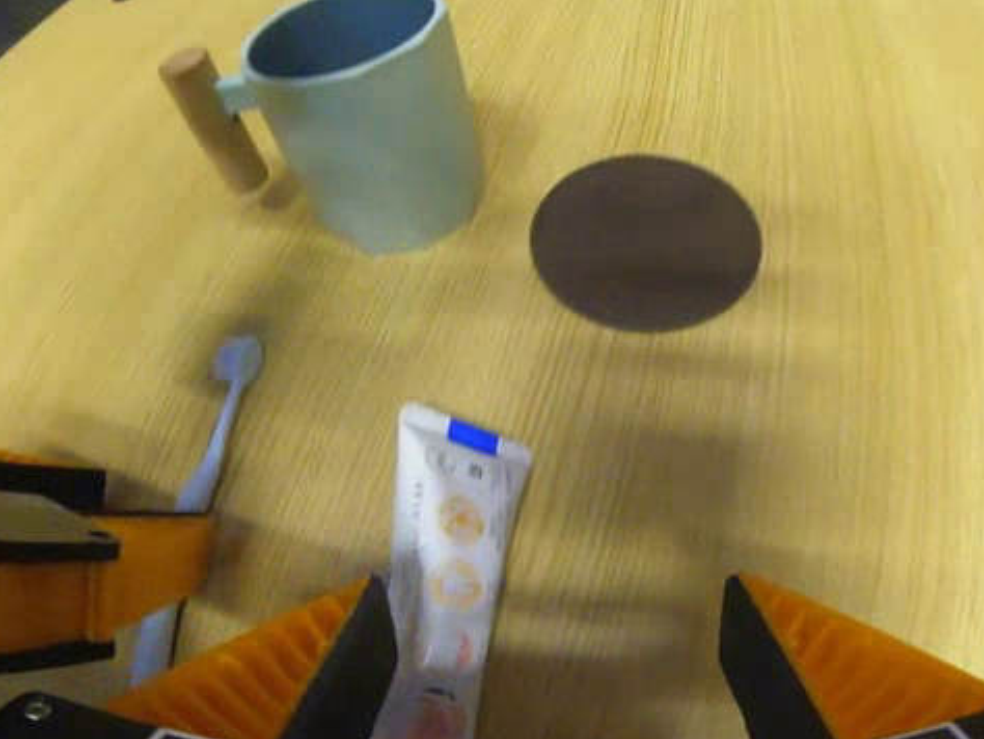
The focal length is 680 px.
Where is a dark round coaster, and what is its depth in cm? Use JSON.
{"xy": [646, 231], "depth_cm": 27.1}
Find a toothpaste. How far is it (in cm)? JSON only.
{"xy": [432, 704], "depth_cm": 16.9}
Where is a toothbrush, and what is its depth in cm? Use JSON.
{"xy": [239, 356], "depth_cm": 26.5}
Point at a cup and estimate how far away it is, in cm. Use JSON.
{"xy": [349, 81], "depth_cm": 19.5}
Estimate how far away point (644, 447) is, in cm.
22.6
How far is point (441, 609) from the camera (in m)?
0.18
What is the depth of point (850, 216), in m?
0.26
